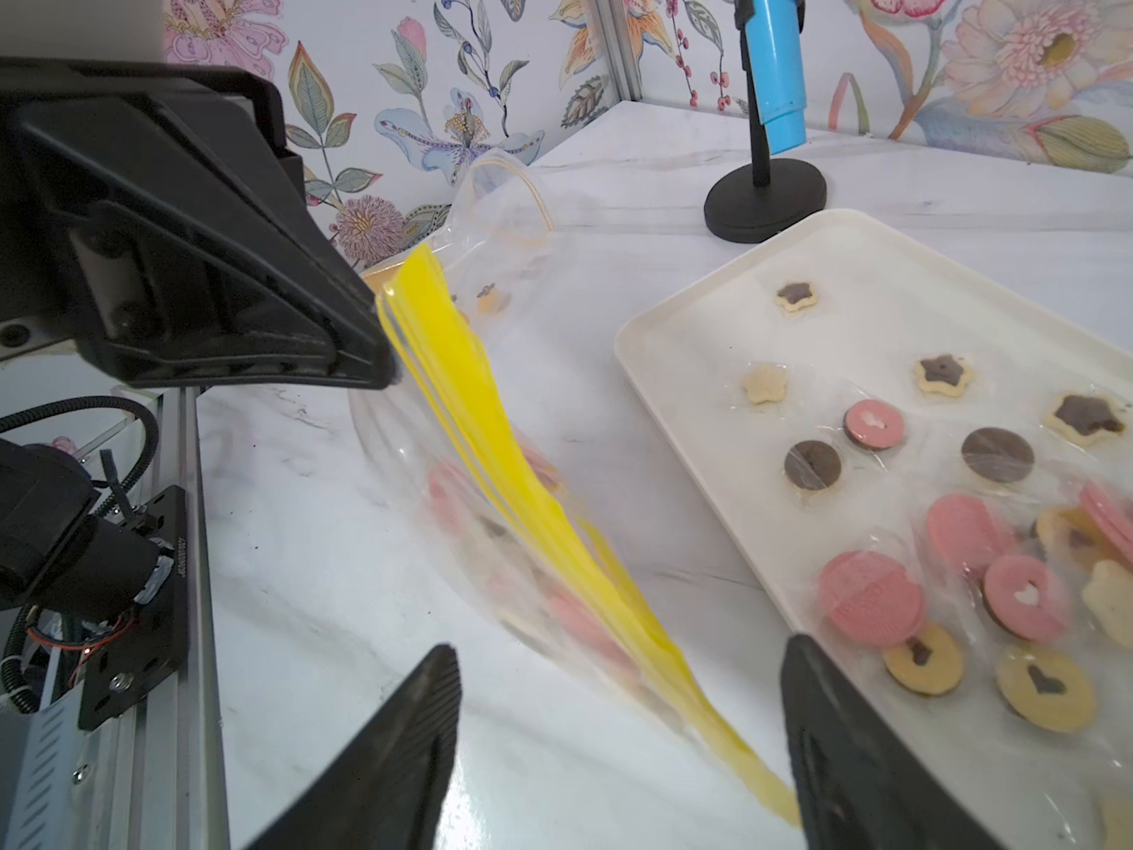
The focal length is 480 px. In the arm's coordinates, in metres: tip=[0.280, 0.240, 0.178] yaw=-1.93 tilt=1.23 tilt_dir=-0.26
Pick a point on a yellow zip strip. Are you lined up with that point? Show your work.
Yellow zip strip: at (478, 442)
Spot straight below the gripper: (715, 791)
Gap right in the picture ~ -0.020 m
Gap up in the picture ~ 0.033 m
Picture right, in the arm's axes = (cos(yaw), sin(yaw)) = (cos(-1.93), sin(-1.93)) = (-0.352, -0.936)
Picture up, in the arm's axes = (-sin(yaw), cos(yaw)) = (0.936, -0.352)
Move = gap right * picture right + gap up * picture up = -0.020 * (-0.352, -0.936) + 0.033 * (0.936, -0.352) = (0.038, 0.007) m
Goal = tip + move = (0.280, 0.240) + (0.038, 0.007) = (0.318, 0.247) m
Length of the move = sqrt(0.038**2 + 0.007**2) = 0.039 m
Lined up (within 0.02 m)? 0.039 >= 0.02, so no
